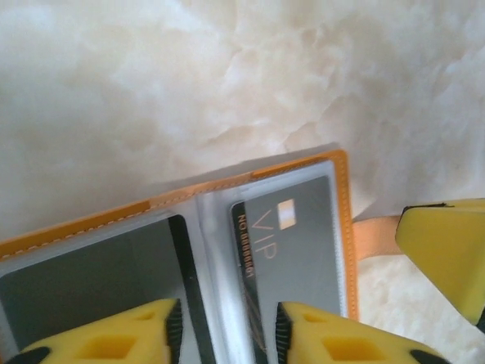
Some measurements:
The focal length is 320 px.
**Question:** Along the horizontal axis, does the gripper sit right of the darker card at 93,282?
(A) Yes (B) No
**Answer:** (A)

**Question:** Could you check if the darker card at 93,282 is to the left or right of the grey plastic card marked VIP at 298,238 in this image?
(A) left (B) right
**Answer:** (A)

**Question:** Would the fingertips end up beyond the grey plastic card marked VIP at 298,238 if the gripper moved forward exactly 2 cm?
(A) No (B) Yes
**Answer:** (A)

